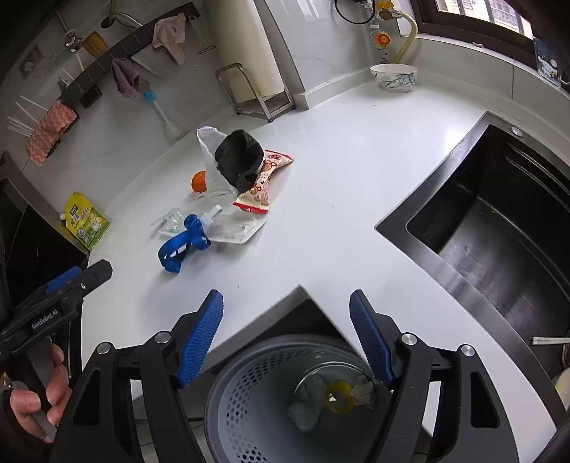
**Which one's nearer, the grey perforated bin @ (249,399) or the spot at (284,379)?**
the grey perforated bin @ (249,399)

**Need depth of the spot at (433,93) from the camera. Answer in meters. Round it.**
approximately 0.33 meters

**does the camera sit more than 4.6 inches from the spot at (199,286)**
yes

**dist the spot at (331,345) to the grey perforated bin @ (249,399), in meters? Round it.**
approximately 0.19 meters

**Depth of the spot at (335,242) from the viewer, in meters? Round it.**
approximately 0.22 meters

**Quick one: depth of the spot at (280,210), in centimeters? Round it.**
approximately 28 centimeters

